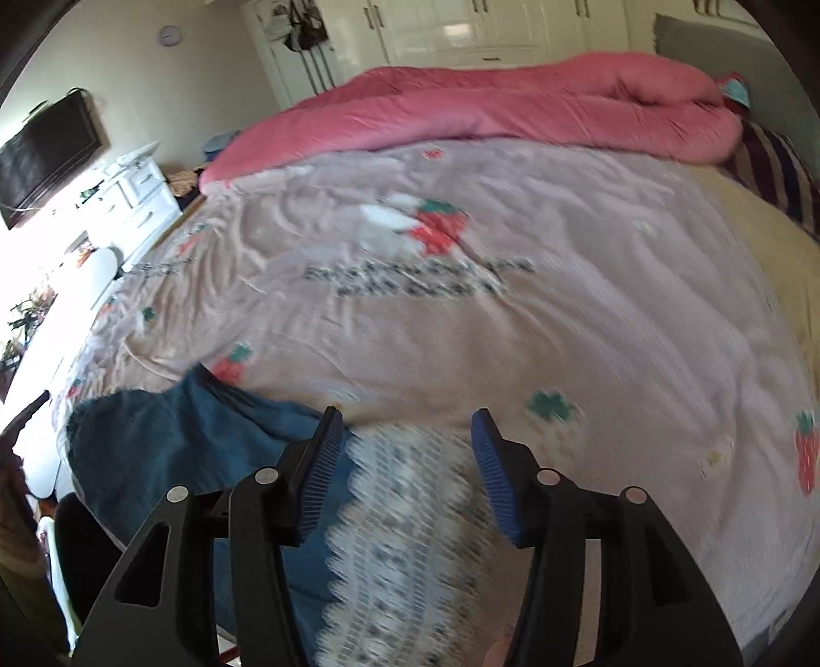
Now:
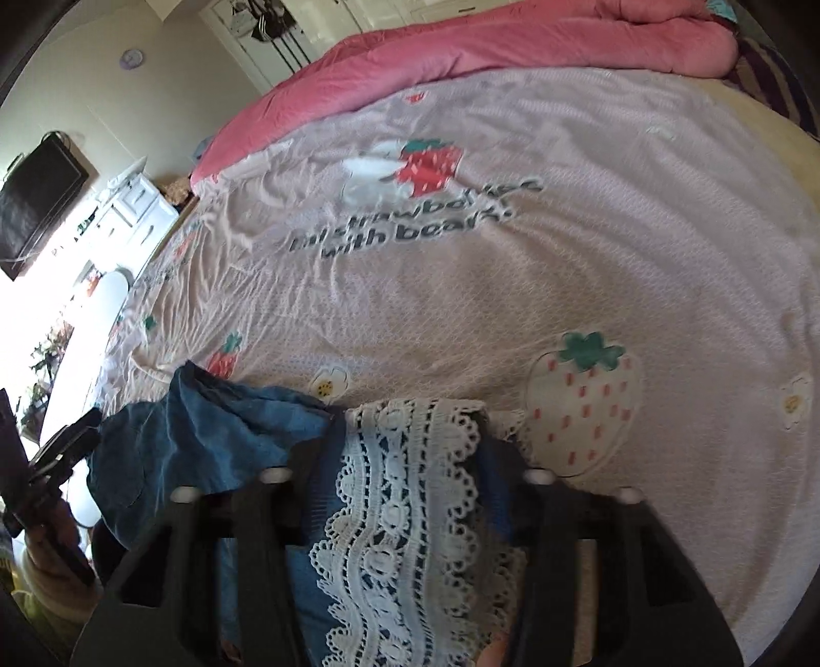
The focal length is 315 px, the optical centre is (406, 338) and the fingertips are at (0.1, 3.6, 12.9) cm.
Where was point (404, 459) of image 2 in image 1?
[420, 468]
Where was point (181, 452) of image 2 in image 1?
[189, 447]
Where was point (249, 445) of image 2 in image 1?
[265, 448]
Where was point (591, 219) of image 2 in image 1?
[570, 304]
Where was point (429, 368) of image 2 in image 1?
[427, 404]
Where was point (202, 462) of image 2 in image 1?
[207, 459]
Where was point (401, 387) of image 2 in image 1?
[403, 416]
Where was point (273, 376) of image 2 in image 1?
[285, 391]
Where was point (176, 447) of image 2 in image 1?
[183, 441]
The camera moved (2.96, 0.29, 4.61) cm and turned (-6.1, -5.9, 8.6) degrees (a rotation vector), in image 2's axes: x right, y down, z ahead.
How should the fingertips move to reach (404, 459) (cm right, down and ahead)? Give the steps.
Same point in image 1: (420, 468)
Lens distortion: small
Without the rotation = (420, 468) rotated by (6.1, 5.9, -8.6) degrees = (468, 426)
Parallax in x = 468 - 404 = 64 px
Pixels from centre = 468 - 406 = 62 px
Depth = (focal length * move right - pixels from centre * move ahead) / parallax = (315 * 2.96 - 62 * 4.61) / 64 = (932.4 - 285.82) / 64 = 646.58 / 64 = 10.1 cm
Right of the camera ≈ -0.1 cm
Down from the camera ≈ 4.1 cm
From the fingertips = (right, down, depth) - fingertips = (-0.1, 4.1, 10.1) - (0.1, 3.6, 12.9) = (-0.2, 0.5, -2.8) cm
If I closed now, would that point be between the fingertips? maybe
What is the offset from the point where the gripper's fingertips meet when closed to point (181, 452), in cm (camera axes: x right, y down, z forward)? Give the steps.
Same point in image 1: (189, 447)
Lens distortion: too large to triangulate
Estimated depth ≈ 19.0 cm
Right of the camera ≈ -17.8 cm
Down from the camera ≈ 9.1 cm
From the fingertips = (right, down, depth) - fingertips = (-17.8, 9.1, 19.0) - (0.1, 3.6, 12.9) = (-17.9, 5.5, 6.1) cm
If I closed now, would that point be between the fingertips? no
